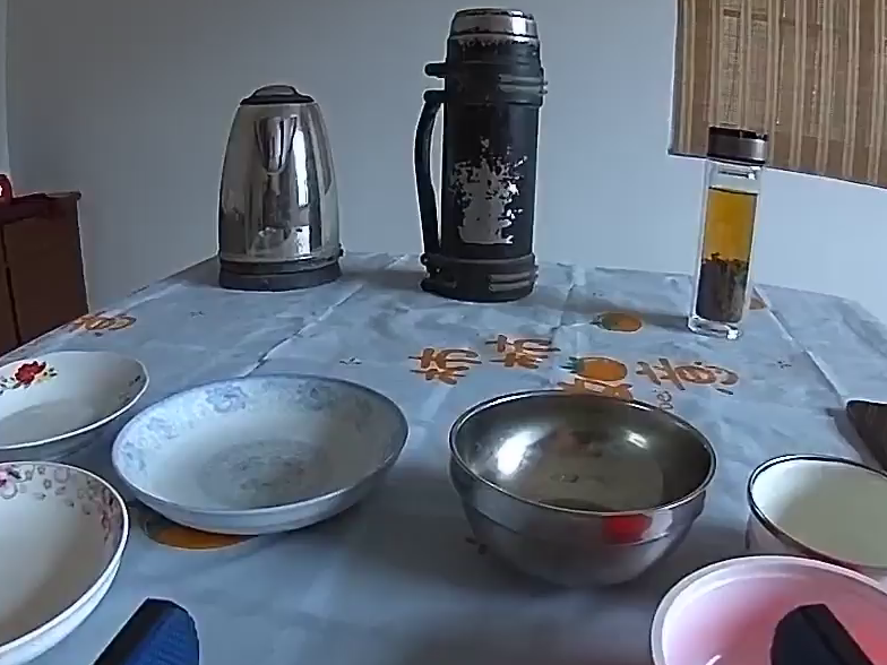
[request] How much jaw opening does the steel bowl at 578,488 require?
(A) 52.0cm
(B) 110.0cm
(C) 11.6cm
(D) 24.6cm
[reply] C
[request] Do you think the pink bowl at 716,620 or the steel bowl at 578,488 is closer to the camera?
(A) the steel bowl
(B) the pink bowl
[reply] B
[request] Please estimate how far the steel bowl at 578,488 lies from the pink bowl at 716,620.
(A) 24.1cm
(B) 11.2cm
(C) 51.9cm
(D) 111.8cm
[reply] B
